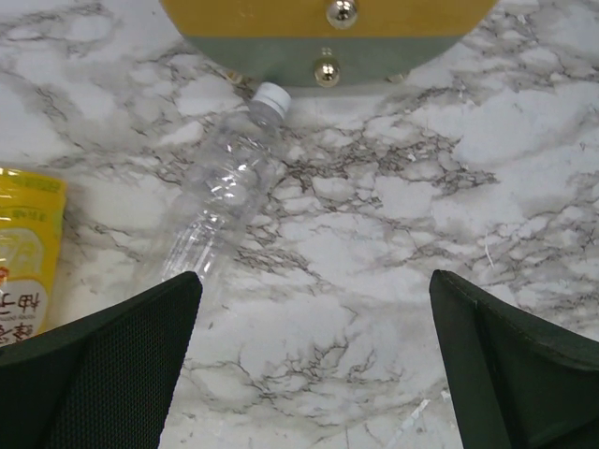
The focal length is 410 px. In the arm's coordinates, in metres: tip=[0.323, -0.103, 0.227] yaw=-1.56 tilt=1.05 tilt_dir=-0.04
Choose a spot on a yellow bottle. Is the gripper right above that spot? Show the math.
Yellow bottle: pixel (7, 222)
Going straight down, the gripper lands at: (300, 291)
Error right in the image ≈ -0.207 m
Error up in the image ≈ 0.045 m
Image right, in the arm's axes = (cos(yaw), sin(yaw)) = (cos(-1.56), sin(-1.56)) = (0.011, -1.000)
Image up, in the arm's axes = (-sin(yaw), cos(yaw)) = (1.000, 0.011)
Move = error right × image right + error up × image up = -0.207 × (0.011, -1.000) + 0.045 × (1.000, 0.011) = (0.043, 0.207) m
Target = tip + move = (0.323, -0.103) + (0.043, 0.207) = (0.366, 0.104) m
Length of the move = √(0.043² + 0.207²) = 0.211 m
Lined up (within 0.02 m)? 0.211 ≥ 0.02, so no
